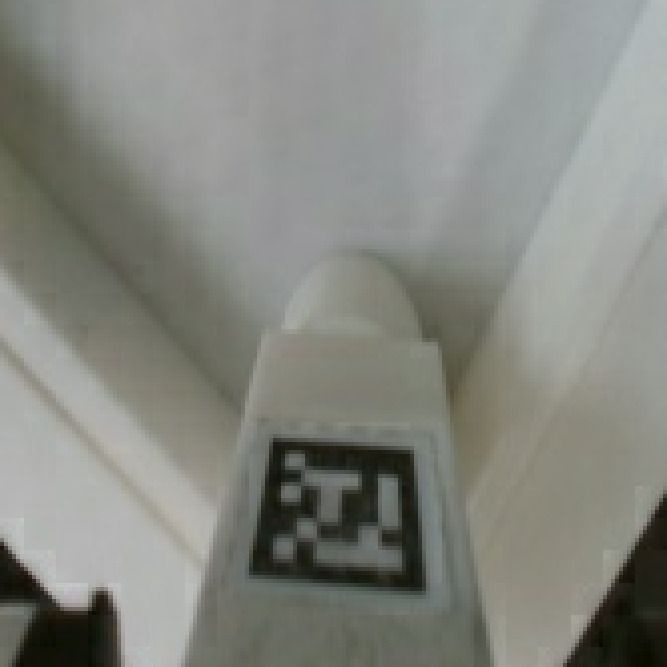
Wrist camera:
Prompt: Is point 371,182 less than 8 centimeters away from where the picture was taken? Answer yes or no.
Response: No

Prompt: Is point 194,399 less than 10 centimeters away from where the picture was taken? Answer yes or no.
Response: No

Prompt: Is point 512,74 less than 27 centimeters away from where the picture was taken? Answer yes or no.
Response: Yes

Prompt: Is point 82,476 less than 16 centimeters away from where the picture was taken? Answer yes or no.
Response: Yes

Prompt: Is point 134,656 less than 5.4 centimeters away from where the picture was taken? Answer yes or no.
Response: No

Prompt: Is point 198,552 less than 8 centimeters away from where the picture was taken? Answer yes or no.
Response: No

